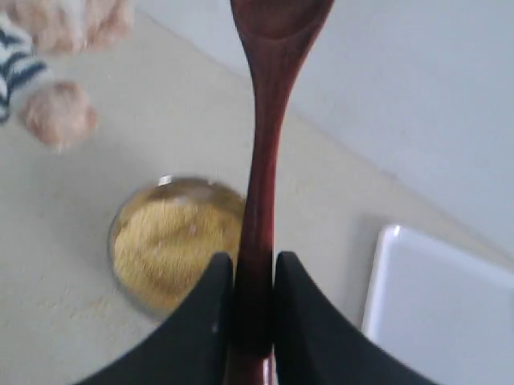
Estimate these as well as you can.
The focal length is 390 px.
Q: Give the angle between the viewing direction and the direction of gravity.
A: Approx. 42°
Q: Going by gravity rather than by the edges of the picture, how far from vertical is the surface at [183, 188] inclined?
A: Approx. 15°
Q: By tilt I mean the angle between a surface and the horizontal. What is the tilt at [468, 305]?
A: Approx. 1°
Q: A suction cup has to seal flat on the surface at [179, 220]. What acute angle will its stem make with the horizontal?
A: Approx. 82°
